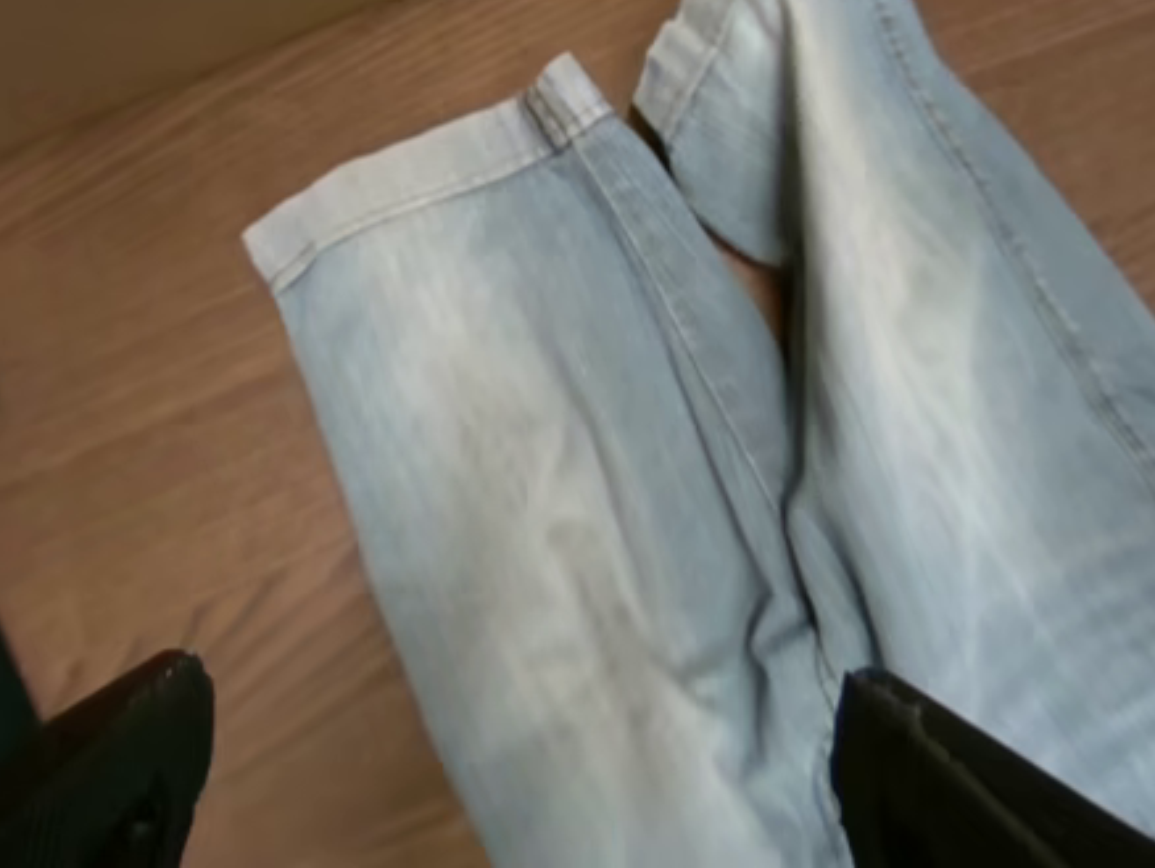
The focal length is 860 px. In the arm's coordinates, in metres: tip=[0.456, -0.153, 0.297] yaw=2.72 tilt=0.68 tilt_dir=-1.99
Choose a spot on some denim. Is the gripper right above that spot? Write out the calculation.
Denim: at (689, 515)
Going straight down, the gripper lands at: (527, 617)
Gap right in the image ≈ 0.075 m
Gap up in the image ≈ 0.047 m
Image right, in the arm's axes = (cos(yaw), sin(yaw)) = (cos(2.72), sin(2.72)) = (-0.912, 0.409)
Image up, in the arm's axes = (-sin(yaw), cos(yaw)) = (-0.409, -0.912)
Move = gap right * image right + gap up * image up = 0.075 * (-0.912, 0.409) + 0.047 * (-0.409, -0.912) = (-0.088, -0.012) m
Goal = tip + move = (0.456, -0.153) + (-0.088, -0.012) = (0.368, -0.165) m
Distance to move = sqrt((-0.088)^2 + (-0.012)^2) = 0.089 m
Lined up (within 0.02 m)? 0.089 >= 0.02, so no
